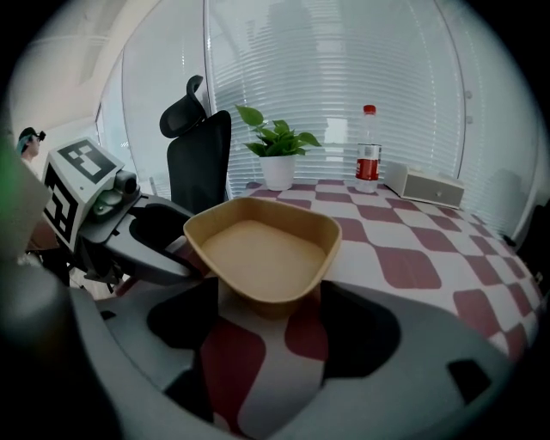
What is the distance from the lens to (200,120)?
34.8 cm

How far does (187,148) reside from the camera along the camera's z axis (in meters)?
0.430

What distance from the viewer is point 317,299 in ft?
0.327

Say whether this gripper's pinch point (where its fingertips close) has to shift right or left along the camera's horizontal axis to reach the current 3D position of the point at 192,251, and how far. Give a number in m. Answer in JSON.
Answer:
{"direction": "left", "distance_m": 0.107}

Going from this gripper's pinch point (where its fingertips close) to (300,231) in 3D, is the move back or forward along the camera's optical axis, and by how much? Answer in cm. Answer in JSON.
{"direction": "forward", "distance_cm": 5.6}

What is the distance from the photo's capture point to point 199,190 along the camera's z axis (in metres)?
0.432

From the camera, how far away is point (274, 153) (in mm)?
303

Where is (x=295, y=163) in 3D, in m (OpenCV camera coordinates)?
(0.072, -0.153, 0.335)

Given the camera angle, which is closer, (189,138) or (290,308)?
(290,308)

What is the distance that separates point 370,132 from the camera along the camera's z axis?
0.758 feet

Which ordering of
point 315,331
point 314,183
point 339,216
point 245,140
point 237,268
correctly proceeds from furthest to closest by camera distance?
1. point 245,140
2. point 314,183
3. point 339,216
4. point 237,268
5. point 315,331

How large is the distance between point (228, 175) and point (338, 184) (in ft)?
1.646

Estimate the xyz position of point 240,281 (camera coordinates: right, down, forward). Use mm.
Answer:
(-29, 62, 121)

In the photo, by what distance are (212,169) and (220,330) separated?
397 mm

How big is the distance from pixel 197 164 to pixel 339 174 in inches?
20.70

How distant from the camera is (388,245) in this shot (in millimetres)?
138

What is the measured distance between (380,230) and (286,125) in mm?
358

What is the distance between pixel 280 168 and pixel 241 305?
30.7cm

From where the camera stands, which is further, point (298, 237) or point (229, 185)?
point (229, 185)

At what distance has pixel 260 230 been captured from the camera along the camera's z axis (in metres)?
0.192

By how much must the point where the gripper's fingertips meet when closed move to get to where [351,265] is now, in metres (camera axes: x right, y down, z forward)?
(0.098, -0.002, 0.019)

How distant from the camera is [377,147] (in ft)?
0.771

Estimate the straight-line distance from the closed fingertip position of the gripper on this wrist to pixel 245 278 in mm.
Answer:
26

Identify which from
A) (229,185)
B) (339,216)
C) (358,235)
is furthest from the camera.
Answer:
(229,185)

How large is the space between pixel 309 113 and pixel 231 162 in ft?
1.305

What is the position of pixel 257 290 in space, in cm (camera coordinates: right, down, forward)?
(-1.1, 6.6, 11.1)

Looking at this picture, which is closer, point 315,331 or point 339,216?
point 315,331
